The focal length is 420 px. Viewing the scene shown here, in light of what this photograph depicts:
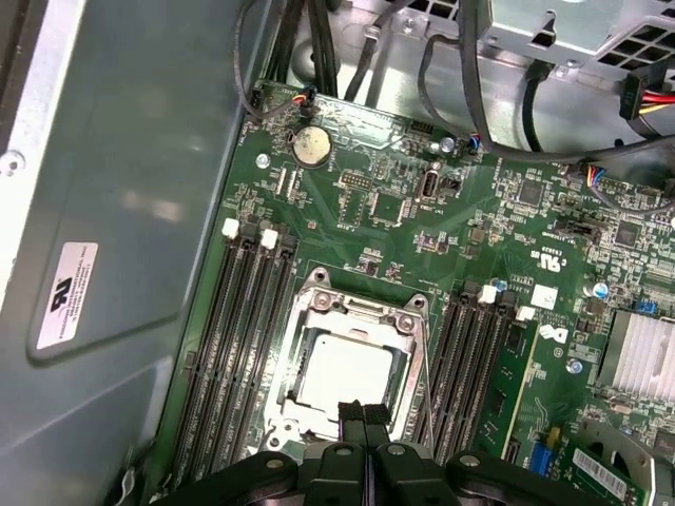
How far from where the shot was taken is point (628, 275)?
229mm

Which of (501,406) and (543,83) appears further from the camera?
(543,83)

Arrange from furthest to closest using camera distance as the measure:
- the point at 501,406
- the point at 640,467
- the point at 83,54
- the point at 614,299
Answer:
the point at 614,299 > the point at 501,406 > the point at 640,467 > the point at 83,54

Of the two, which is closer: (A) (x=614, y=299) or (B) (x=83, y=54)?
(B) (x=83, y=54)

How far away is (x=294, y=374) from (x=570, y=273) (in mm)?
161

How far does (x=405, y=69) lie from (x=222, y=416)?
0.222 m

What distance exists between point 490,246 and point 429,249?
0.034m

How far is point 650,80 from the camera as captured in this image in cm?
19.0

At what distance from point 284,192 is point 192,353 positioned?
0.330 ft

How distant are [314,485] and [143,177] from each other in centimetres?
11.3

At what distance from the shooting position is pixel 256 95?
0.221 meters

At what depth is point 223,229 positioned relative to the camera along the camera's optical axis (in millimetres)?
209

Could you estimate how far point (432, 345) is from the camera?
227 millimetres

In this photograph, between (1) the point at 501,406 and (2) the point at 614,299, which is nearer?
(1) the point at 501,406

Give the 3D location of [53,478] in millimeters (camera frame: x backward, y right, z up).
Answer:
(-141, -97, -75)

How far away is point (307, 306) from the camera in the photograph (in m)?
0.225

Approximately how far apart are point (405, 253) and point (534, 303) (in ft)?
0.250

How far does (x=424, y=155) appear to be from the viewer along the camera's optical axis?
8.99 inches

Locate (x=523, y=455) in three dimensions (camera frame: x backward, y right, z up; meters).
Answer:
(-0.228, 0.103, -0.109)

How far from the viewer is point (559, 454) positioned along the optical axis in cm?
21.1

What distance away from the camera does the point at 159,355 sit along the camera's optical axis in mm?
205

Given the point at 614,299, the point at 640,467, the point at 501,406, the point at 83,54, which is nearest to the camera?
the point at 83,54

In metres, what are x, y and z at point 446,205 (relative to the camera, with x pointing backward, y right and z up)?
(-0.228, 0.060, 0.029)
